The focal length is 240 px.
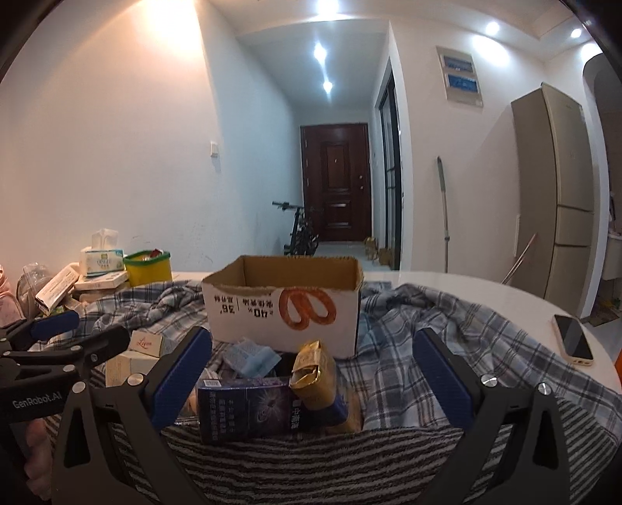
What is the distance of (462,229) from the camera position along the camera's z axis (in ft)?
4.688

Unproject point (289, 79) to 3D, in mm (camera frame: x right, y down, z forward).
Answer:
(-260, -2325, 2430)

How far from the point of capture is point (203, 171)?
4.106ft

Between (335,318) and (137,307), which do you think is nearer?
(335,318)

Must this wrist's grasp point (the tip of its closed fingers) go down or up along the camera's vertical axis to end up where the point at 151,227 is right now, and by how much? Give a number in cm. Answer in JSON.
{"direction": "up", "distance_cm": 17.9}

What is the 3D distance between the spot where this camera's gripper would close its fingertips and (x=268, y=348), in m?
0.124

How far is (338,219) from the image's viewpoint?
4.258 m

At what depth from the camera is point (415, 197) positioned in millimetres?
1445

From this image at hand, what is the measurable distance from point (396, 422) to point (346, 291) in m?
0.149

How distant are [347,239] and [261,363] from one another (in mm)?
4185

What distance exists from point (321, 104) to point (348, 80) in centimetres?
102.4

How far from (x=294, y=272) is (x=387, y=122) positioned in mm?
2956

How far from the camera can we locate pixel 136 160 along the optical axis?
73.2 cm

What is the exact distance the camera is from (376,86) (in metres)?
2.336

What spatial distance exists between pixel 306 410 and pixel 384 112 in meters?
3.295

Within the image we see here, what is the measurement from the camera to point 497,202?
4.348 ft

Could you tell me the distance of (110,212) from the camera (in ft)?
2.100

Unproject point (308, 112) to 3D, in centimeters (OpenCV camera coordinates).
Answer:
(-3.4, -268.0, 374.4)

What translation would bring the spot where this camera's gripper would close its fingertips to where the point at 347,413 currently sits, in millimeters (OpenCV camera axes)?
(28, 82, 26)

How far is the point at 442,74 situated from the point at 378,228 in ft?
8.684

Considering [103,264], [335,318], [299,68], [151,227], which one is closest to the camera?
[335,318]

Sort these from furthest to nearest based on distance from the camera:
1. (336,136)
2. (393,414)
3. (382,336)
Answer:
1. (336,136)
2. (382,336)
3. (393,414)

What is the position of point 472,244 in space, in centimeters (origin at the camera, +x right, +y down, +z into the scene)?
(118.0, -10.8, 143.9)

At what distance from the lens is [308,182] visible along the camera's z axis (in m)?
4.163

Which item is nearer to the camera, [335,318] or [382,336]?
[335,318]

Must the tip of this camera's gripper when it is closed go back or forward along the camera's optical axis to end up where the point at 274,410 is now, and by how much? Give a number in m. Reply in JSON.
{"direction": "forward", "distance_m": 0.033}

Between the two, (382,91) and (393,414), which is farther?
(382,91)
